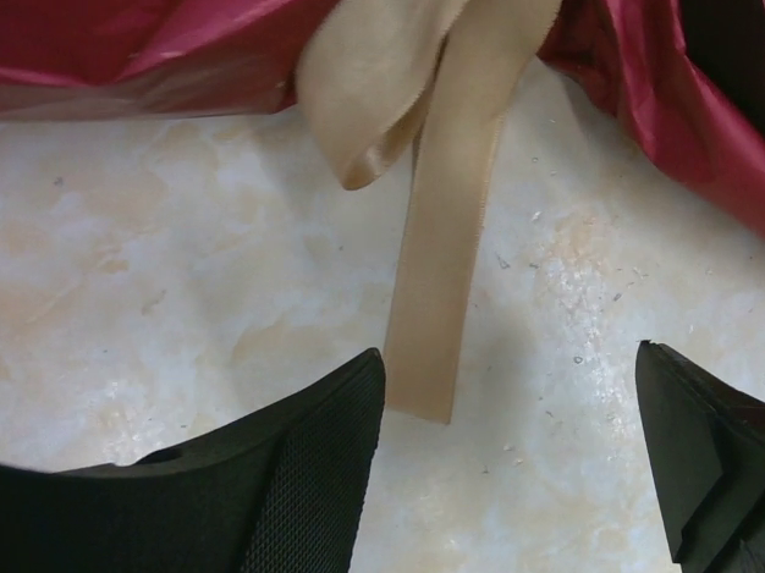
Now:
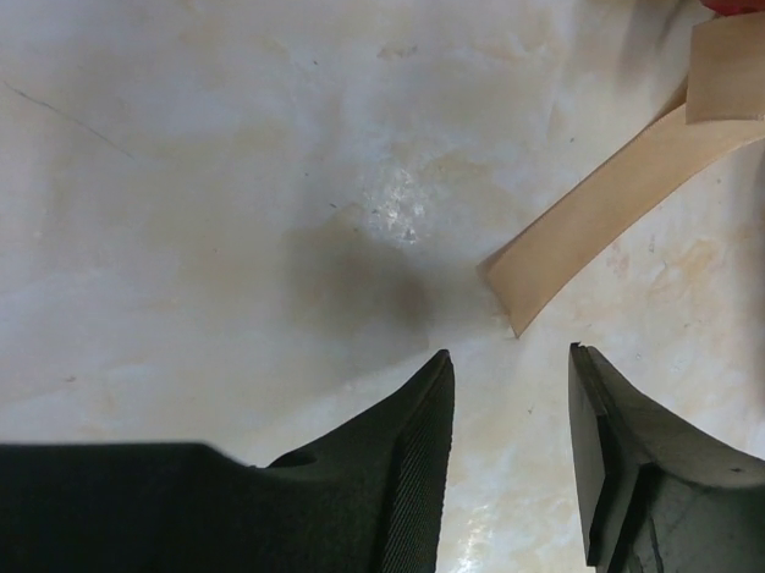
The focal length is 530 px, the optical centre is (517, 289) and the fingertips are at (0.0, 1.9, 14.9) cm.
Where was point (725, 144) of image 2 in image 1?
[487, 138]
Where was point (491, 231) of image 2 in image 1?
[321, 362]
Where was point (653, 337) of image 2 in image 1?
[581, 334]
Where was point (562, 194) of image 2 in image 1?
[387, 291]
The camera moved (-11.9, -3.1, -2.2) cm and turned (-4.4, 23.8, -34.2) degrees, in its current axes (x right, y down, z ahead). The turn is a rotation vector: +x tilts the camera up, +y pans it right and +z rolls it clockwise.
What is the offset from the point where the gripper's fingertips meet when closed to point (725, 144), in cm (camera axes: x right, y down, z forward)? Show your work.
In image 1: (487, 138)
Lens distortion: small
Without the rotation = (487, 138) rotated by (4.4, -23.8, 34.2) degrees = (377, 23)
Parallax in x = 377 - 725 = -348 px
Pixels from centre = 377 - 517 = -140 px
Depth = (focal length * move right - pixels from centre * move ahead) / parallax = (530 * (-11.9) - (-140) * (-2.2)) / (-348) = (-6307 - 308) / (-348) = -6615 / (-348) = 19.0 cm
Right of the camera = (x - centre x) * depth / focal length = (725 - 517) * 19.0 / 530 = 7.5 cm
Down from the camera = (y - centre y) * depth / focal length = (144 - 289) * 19.0 / 530 = -5.2 cm
Offset = (right, down, depth) - fingertips = (7.5, -5.2, 19.0) - (0.0, 1.9, 14.9) = (7.5, -7.1, 4.1) cm
Between the fingers? no
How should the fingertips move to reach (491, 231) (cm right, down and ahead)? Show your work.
In image 1: (321, 362)
Lens distortion: small
Without the rotation = (321, 362) rotated by (4.4, -23.8, 34.2) degrees = (21, 100)
Parallax in x = 21 - 491 = -470 px
Pixels from centre = 21 - 517 = -496 px
Depth = (focal length * move right - pixels from centre * move ahead) / parallax = (530 * (-11.9) - (-496) * (-2.2)) / (-470) = (-6307 - 1091.2) / (-470) = -7398.2 / (-470) = 15.7 cm
Right of the camera = (x - centre x) * depth / focal length = (491 - 517) * 15.7 / 530 = -0.8 cm
Down from the camera = (y - centre y) * depth / focal length = (231 - 289) * 15.7 / 530 = -1.7 cm
Offset = (right, down, depth) - fingertips = (-0.8, -1.7, 15.7) - (0.0, 1.9, 14.9) = (-0.8, -3.6, 0.8) cm
Between the fingers? no
